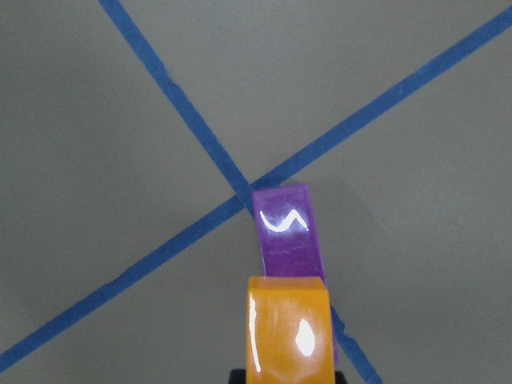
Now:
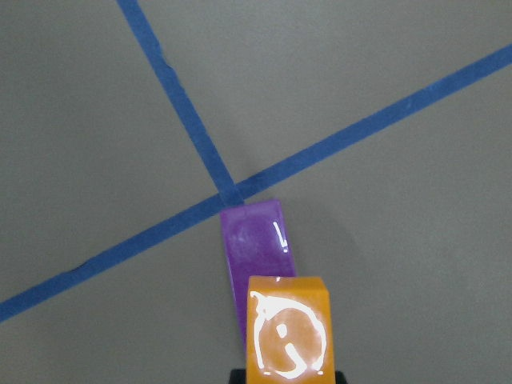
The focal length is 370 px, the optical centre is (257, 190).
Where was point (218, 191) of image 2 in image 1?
[235, 193]
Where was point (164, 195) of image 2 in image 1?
[187, 203]
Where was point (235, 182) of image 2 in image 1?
[250, 182]
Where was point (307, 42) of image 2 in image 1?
[300, 45]
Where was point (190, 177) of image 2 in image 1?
[209, 183]
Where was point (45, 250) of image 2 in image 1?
[86, 267]
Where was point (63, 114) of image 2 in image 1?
[85, 141]
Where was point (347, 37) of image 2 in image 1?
[336, 34]
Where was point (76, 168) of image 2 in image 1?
[104, 188]
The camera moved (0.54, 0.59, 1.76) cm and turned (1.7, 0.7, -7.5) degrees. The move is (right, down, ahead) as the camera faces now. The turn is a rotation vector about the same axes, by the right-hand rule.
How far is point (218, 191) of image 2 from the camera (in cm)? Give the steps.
Same point in image 1: (235, 193)
Lens distortion: small
Without the rotation = (235, 193) rotated by (-1.7, -0.7, 7.5) degrees = (230, 201)
Parallax in x = 230 - 218 = 12 px
Pixels from centre = 230 - 257 = -27 px
Depth = (focal length * move right - pixels from centre * move ahead) / parallax = (370 * 0.54 - (-27) * 1.76) / 12 = (199.8 - (-47.52)) / 12 = 247.32 / 12 = 20.6 cm
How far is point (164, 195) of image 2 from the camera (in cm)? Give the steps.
Same point in image 1: (187, 203)
Lens distortion: small
Without the rotation = (187, 203) rotated by (-1.7, -0.7, 7.5) degrees = (180, 204)
Parallax in x = 180 - 164 = 16 px
Pixels from centre = 180 - 257 = -77 px
Depth = (focal length * move right - pixels from centre * move ahead) / parallax = (370 * 0.54 - (-77) * 1.76) / 16 = (199.8 - (-135.52)) / 16 = 335.32 / 16 = 21.0 cm
